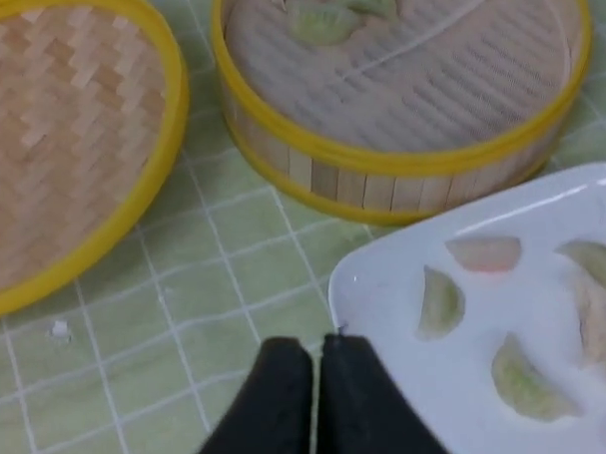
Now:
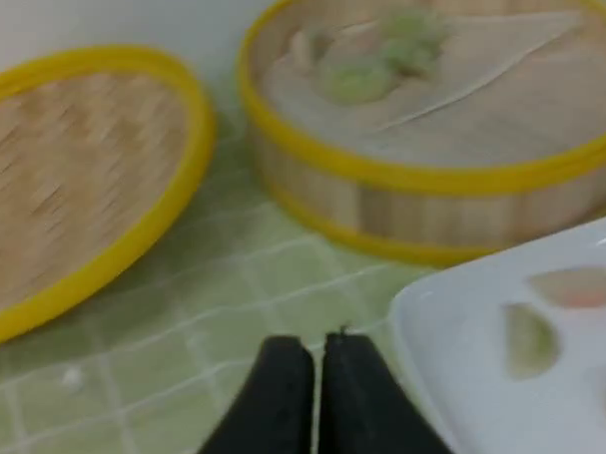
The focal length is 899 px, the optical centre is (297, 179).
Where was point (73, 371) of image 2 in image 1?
[60, 324]
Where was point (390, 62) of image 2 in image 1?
[355, 6]
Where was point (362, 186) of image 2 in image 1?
[315, 160]
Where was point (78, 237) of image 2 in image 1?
[65, 200]
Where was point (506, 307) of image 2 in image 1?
[425, 271]
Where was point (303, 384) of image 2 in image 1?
on the gripper
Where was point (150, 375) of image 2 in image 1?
[132, 322]
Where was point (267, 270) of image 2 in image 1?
[230, 220]
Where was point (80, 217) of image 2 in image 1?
[65, 174]
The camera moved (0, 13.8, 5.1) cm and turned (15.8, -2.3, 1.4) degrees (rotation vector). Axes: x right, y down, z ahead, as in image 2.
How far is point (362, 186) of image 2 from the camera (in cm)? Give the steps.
In image 1: (315, 160)
Lens distortion: small
With the camera's turn undone = (315, 160) rotated by (-15.8, 2.3, -1.4) degrees = (355, 412)
Shift in y = 412 - 186 = 226 px
Pixels from centre = 412 - 179 = 233 px
Depth = (focal length * move down - pixels from centre * move ahead) / shift = (899 * 13.8 - 233 * 5.1) / 226 = (12406.2 - 1188.3) / 226 = 11217.9 / 226 = 49.6 cm
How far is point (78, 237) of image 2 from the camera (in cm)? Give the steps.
In image 1: (65, 200)
Lens distortion: small
With the camera's turn undone = (65, 200) rotated by (-15.8, 2.3, -1.4) degrees = (97, 460)
Shift in y = 460 - 237 = 223 px
Pixels from centre = 460 - 179 = 281 px
Depth = (focal length * move down - pixels from centre * move ahead) / shift = (899 * 13.8 - 281 * 5.1) / 223 = (12406.2 - 1433.1) / 223 = 10973.1 / 223 = 49.2 cm
